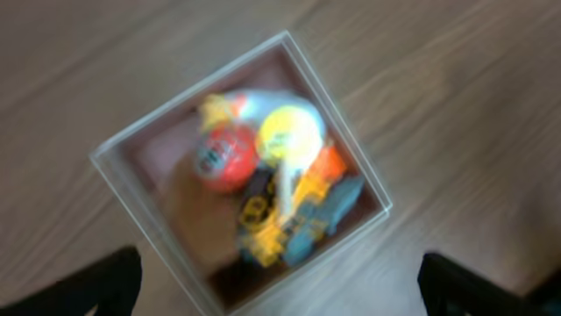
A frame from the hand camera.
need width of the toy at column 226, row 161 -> 0.055 m.
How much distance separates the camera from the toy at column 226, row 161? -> 0.244 m.
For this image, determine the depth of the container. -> 0.323 m.
